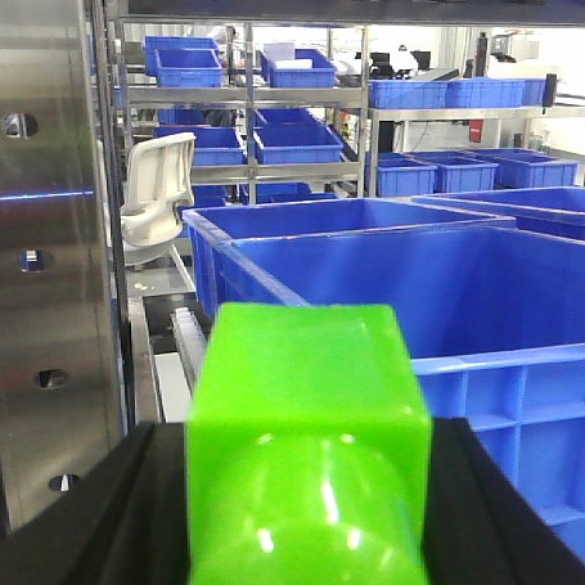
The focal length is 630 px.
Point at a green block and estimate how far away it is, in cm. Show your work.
Pixel: (306, 502)
Opposite edges: (187, 459), (428, 459)
Span in pixels = 428 - 187 = 241 px
True span ≈ 3.3 cm
Depth = focal length * true span / span in pixels = 630 * 3.3 / 241 = 8.6 cm
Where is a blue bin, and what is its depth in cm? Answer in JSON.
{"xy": [562, 351], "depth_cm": 26.9}
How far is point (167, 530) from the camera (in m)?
0.095
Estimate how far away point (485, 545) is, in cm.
8.1
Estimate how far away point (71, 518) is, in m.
0.083
